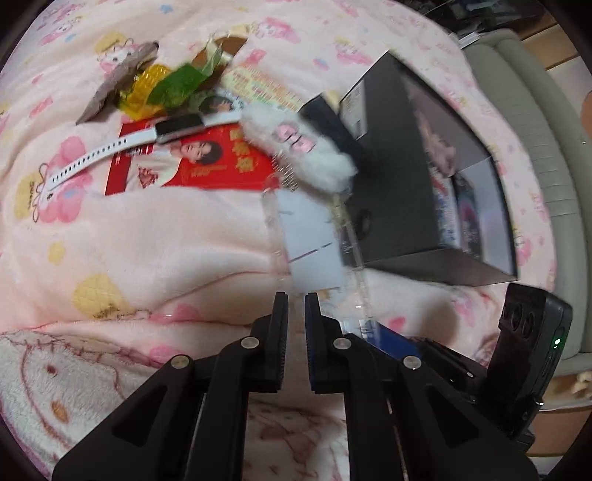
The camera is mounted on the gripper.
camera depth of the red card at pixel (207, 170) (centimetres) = 16.6
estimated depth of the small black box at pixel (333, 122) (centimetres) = 16.4
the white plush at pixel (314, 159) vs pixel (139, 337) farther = white plush at pixel (314, 159)
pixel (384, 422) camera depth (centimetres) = 4.3
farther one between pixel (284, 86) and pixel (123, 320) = pixel (284, 86)
